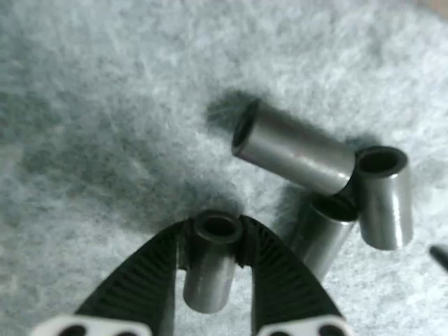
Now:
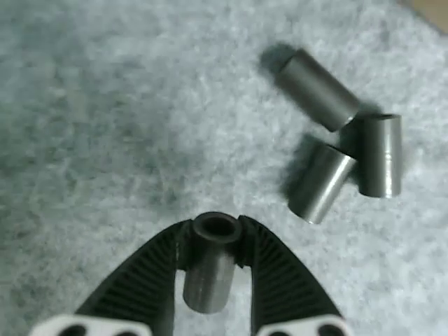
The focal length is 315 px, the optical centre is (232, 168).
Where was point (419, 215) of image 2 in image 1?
[432, 233]
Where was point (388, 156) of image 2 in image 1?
[395, 213]
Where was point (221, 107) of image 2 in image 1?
[174, 182]
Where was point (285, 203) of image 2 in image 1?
hidden
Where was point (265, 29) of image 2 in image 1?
[201, 79]
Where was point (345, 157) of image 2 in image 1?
[343, 223]
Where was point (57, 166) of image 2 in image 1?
[8, 278]
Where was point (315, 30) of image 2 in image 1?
[273, 65]
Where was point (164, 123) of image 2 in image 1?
[110, 214]
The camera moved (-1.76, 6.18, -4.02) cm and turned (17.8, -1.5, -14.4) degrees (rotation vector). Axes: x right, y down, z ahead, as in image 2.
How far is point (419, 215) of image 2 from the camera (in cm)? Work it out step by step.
In image 1: (432, 233)
Lens distortion: small
With the camera's turn undone = (432, 233) rotated by (-17.8, 1.5, 14.4) degrees = (436, 408)
Shift in y = 408 − 215 = 193 px
Pixels from centre = 408 − 168 = 240 px
Depth = (focal length × move down − pixels from centre × move ahead) / shift = (315 × 6.18 − 240 × (-4.02)) / 193 = (1946.7 − (-964.8)) / 193 = 2911.5 / 193 = 15.1 cm
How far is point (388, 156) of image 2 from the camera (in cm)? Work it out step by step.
In image 1: (395, 213)
Lens distortion: small
With the camera's turn undone = (395, 213) rotated by (-17.8, 1.5, 14.4) degrees = (395, 370)
Shift in y = 370 − 156 = 214 px
Pixels from centre = 370 − 168 = 202 px
Depth = (focal length × move down − pixels from centre × move ahead) / shift = (315 × 6.18 − 202 × (-4.02)) / 214 = (1946.7 − (-812.04)) / 214 = 2758.74 / 214 = 12.9 cm
